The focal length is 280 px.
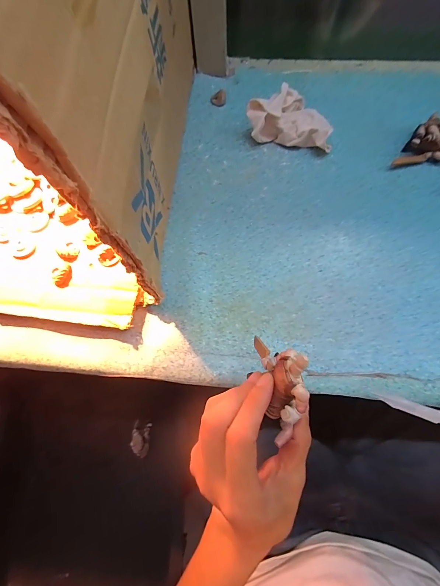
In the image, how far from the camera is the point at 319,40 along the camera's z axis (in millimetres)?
1081

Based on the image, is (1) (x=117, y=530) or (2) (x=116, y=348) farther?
(1) (x=117, y=530)

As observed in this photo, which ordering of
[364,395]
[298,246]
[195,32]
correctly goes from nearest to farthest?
[364,395] < [298,246] < [195,32]

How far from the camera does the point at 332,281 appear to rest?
0.911 ft

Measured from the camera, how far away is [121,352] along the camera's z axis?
10.23 inches

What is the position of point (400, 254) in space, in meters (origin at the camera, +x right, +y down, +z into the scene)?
(0.187, -0.039, 0.285)

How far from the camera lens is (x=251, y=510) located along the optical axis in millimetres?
150

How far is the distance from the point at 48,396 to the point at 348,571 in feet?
1.85

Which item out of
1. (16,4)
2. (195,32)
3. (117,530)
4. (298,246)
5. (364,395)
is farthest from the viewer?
(117,530)

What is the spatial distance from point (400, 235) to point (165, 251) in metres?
0.25

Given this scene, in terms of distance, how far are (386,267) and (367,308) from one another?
0.05m

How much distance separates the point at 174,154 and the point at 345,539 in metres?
0.51

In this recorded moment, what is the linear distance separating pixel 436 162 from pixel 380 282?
168mm

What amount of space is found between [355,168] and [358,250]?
0.11 m

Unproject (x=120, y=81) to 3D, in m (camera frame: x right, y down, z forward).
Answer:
(-0.057, -0.121, 0.157)

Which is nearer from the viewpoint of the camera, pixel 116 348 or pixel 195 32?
pixel 116 348

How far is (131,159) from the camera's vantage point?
0.18 metres

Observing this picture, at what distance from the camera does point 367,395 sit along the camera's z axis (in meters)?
0.24

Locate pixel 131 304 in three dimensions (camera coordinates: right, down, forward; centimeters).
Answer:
(-8.4, 1.1, 26.1)

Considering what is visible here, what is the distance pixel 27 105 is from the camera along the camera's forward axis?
81 millimetres

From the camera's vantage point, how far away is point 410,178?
0.31 m

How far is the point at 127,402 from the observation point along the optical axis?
2.272 feet
